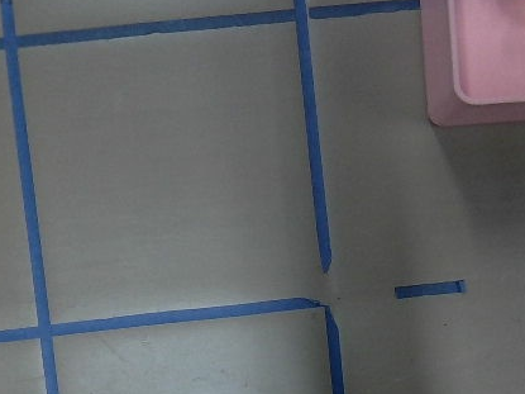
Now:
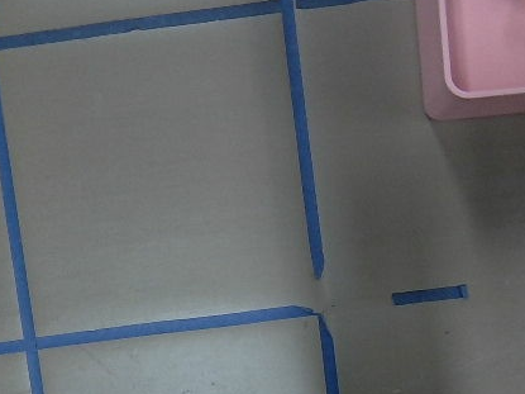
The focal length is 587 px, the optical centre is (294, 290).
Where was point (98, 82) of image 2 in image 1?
[118, 81]
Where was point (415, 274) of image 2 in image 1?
[417, 269]
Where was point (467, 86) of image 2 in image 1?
[471, 94]
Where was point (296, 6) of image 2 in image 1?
[309, 16]
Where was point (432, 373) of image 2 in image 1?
[431, 363]
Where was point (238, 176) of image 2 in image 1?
[251, 173]
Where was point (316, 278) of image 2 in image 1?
[324, 271]
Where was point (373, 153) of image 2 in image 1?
[379, 155]
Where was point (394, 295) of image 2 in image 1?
[396, 289]
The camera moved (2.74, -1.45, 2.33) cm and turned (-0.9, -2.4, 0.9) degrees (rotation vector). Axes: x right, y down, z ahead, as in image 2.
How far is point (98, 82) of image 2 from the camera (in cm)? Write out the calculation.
In image 1: (118, 81)
Lens distortion: small
With the camera's turn undone = (118, 81) rotated by (0.9, 2.4, -0.9) degrees = (140, 76)
Shift in x = 140 - 98 = 42 px
Pixels from centre = 140 - 294 = -154 px
Depth = (focal length * move right - pixels from centre * move ahead) / shift = (587 * 2.74 - (-154) * 2.33) / 42 = (1608.38 - (-358.82)) / 42 = 1967.2 / 42 = 46.8 cm
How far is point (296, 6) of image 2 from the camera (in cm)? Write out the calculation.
In image 1: (309, 16)
Lens distortion: small
With the camera's turn undone = (309, 16) rotated by (0.9, 2.4, -0.9) degrees = (329, 4)
Shift in x = 329 - 296 = 33 px
Pixels from centre = 329 - 294 = 35 px
Depth = (focal length * move right - pixels from centre * move ahead) / shift = (587 * 2.74 - 35 * 2.33) / 33 = (1608.38 - 81.55) / 33 = 1526.83 / 33 = 46.3 cm
